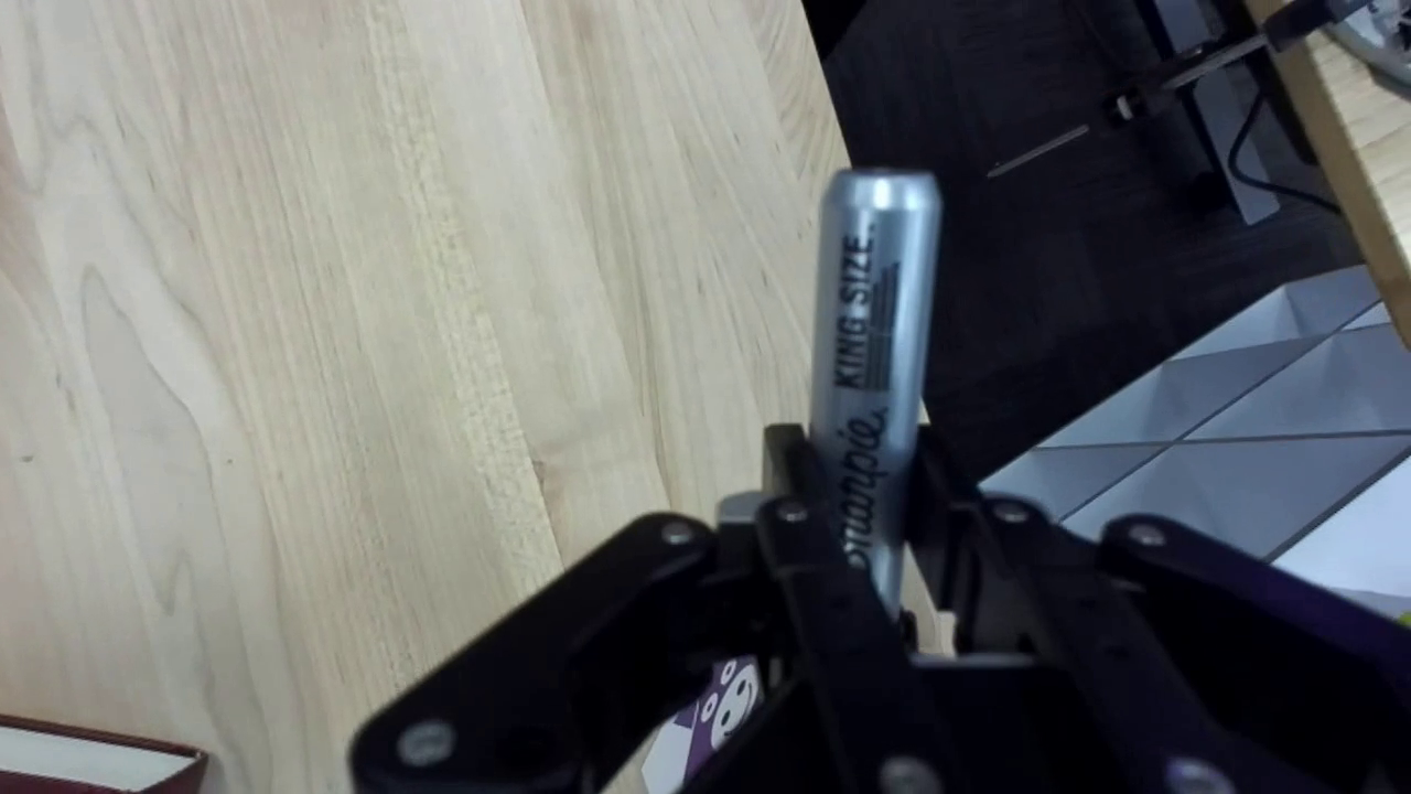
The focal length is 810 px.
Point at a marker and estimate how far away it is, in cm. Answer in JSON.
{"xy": [879, 218], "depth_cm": 14.1}
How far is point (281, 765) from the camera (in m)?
0.26
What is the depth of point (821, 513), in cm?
12.9
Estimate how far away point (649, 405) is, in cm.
29.3
